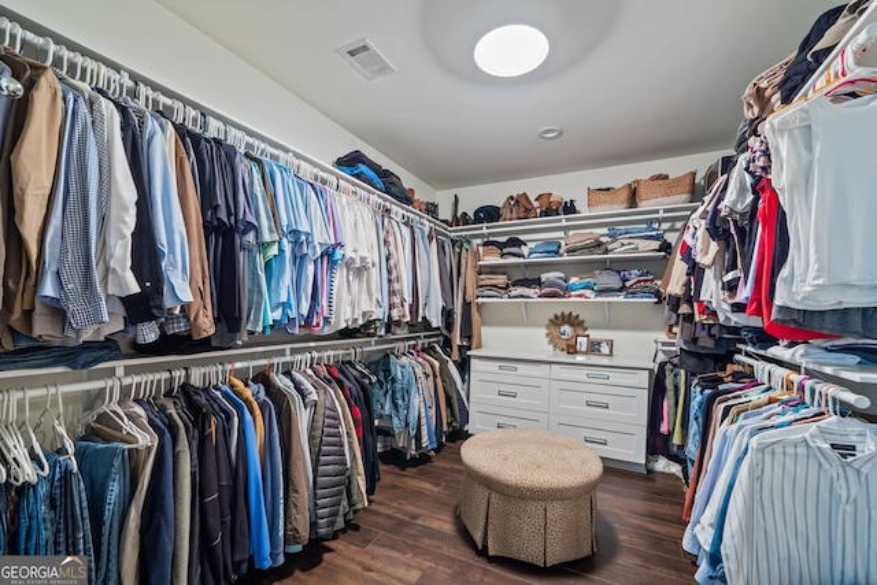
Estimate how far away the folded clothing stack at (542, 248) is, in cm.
326.4
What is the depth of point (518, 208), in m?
3.402
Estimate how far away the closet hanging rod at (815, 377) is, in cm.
98.4
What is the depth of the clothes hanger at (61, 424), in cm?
110.6
